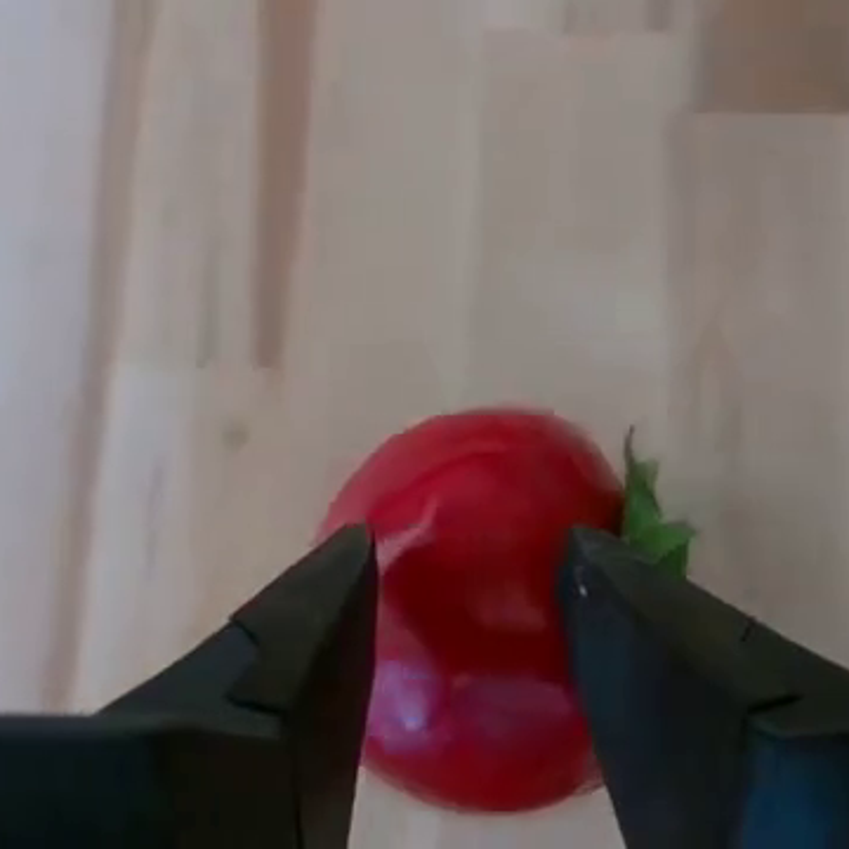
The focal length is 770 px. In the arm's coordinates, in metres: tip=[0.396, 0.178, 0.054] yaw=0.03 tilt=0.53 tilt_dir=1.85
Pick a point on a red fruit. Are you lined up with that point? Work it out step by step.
Red fruit: at (475, 491)
Going straight down, the gripper lands at: (478, 564)
Offset right in the image ≈ 0.000 m
Offset up in the image ≈ 0.010 m
Image right, in the arm's axes = (cos(yaw), sin(yaw)) = (cos(0.03), sin(0.03)) = (1.000, 0.030)
Image up, in the arm's axes = (-sin(yaw), cos(yaw)) = (-0.030, 1.000)
Move = offset right × image right + offset up × image up = 0.000 × (1.000, 0.030) + 0.010 × (-0.030, 1.000) = (0.000, 0.010) m
Target = tip + move = (0.396, 0.178) + (0.000, 0.010) = (0.396, 0.188) m
Length of the move = √(0.000² + 0.010²) = 0.010 m
Lined up (within 0.02 m)? 0.010 < 0.02, so yes
